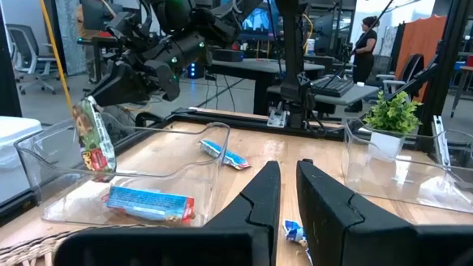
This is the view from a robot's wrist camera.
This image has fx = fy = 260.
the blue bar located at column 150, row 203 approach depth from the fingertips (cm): 20.3
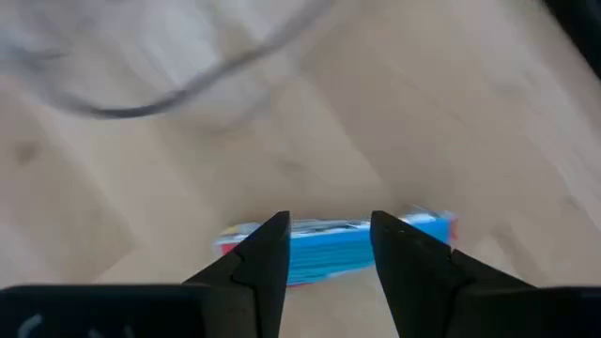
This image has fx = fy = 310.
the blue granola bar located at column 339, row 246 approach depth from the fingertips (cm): 4.5
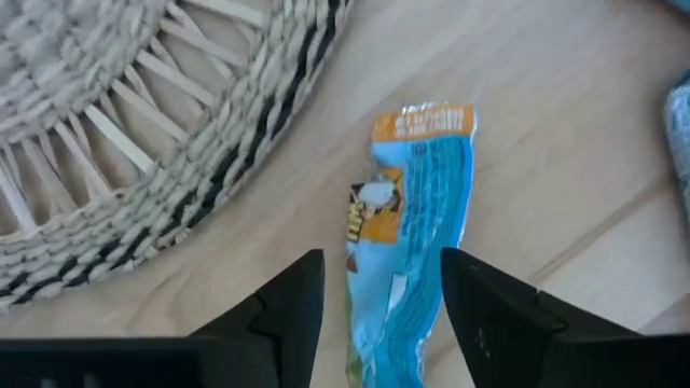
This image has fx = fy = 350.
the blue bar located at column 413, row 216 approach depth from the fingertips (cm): 2.0
